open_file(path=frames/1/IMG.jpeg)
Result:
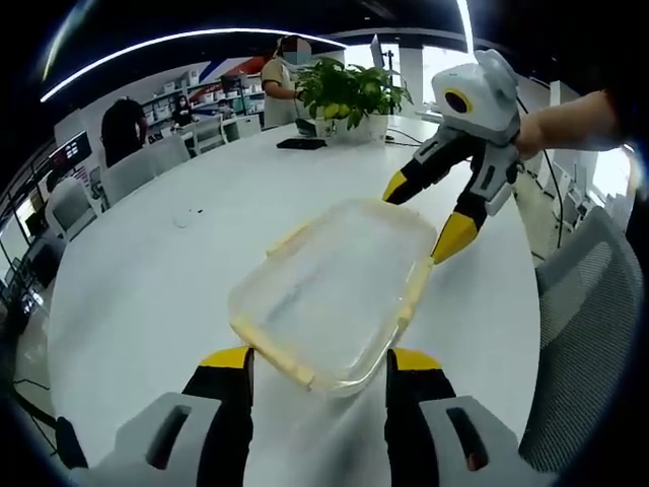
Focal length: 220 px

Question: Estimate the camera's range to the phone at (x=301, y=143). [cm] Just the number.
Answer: 66.6

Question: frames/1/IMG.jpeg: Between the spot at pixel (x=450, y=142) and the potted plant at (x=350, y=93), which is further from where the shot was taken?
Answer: potted plant at (x=350, y=93)

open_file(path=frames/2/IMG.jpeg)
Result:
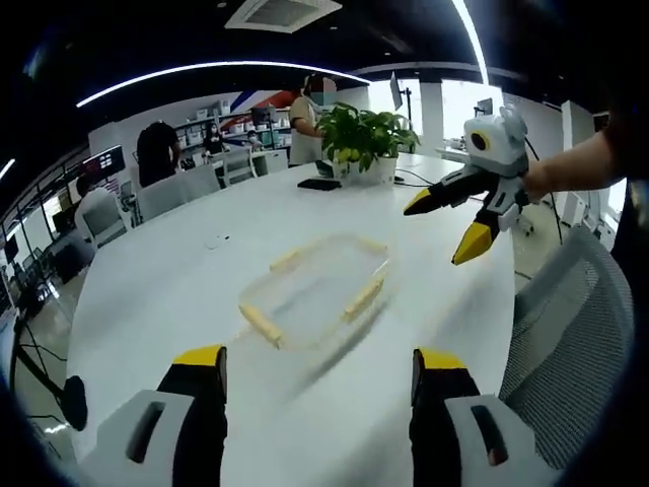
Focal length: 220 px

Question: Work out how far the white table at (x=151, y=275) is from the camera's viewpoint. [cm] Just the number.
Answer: 37.4

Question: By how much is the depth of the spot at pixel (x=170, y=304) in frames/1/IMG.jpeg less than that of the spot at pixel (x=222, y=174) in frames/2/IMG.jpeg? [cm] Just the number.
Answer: 263.5

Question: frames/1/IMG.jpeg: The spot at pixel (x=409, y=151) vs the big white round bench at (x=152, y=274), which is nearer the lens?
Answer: big white round bench at (x=152, y=274)

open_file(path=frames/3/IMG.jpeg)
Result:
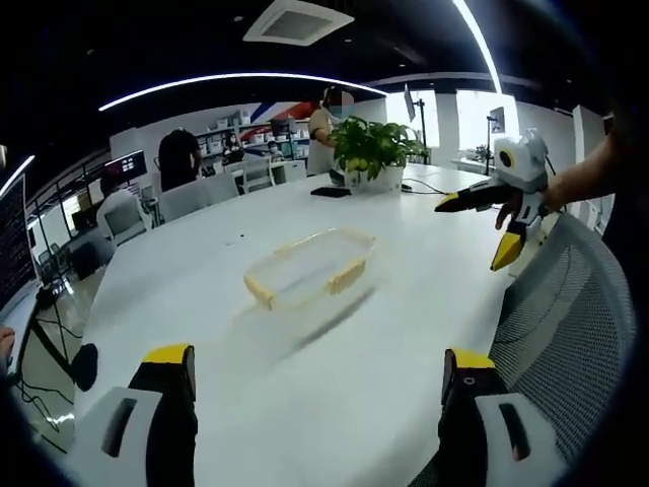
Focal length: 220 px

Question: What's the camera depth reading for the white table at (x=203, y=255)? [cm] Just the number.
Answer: 48.0

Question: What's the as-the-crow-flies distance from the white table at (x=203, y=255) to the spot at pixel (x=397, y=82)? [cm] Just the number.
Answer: 687.3

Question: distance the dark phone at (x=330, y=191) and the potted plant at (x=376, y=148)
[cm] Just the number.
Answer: 26.4

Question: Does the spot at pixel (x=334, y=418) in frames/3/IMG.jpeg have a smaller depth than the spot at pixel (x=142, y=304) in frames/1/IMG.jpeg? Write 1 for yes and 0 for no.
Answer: 1

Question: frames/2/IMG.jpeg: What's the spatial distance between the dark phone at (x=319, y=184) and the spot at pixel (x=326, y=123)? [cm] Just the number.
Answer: 24.4

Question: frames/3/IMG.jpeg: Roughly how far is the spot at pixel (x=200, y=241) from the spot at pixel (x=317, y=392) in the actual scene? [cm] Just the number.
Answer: 55.1

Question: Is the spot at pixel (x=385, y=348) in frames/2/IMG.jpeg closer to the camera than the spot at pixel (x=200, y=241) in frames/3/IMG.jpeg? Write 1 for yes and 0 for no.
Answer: 1

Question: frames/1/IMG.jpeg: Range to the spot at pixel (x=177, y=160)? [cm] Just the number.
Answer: 77.0

